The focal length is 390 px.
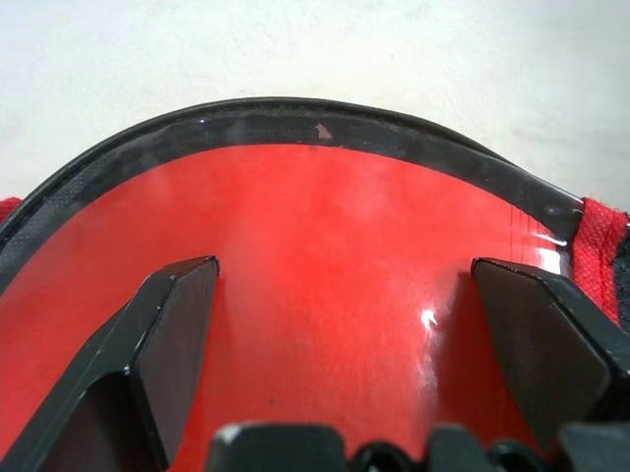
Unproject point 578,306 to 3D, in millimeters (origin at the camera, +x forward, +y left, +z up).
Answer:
(68, -46, -12)

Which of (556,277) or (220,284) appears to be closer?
(556,277)

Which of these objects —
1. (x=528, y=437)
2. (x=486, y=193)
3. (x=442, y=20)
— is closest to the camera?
(x=528, y=437)

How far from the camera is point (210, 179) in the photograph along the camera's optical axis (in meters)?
0.12

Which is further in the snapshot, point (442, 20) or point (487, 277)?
point (442, 20)

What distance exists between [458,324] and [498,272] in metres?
0.02

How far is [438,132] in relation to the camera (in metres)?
0.12

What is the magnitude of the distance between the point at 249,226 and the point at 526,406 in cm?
8.1

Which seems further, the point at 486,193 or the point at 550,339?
the point at 486,193

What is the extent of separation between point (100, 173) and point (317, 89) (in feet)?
0.28

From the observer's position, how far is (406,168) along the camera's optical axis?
12.2cm

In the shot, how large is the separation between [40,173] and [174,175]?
2.37 inches

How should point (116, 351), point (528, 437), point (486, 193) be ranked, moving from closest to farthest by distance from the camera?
point (116, 351), point (528, 437), point (486, 193)

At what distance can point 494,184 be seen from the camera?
116 mm

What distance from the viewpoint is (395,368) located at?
94 mm

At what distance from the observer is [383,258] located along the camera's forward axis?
108 mm

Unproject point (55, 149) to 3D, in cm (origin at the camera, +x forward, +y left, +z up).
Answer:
(14.8, 10.0, 3.4)

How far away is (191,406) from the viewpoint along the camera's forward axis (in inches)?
3.22

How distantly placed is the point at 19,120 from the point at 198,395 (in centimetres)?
13.8

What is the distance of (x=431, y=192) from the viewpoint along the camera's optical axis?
0.386ft

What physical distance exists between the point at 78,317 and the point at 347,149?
92mm

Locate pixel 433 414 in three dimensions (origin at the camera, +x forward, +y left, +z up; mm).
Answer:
(90, -27, -41)

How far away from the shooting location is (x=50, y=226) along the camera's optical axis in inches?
4.55
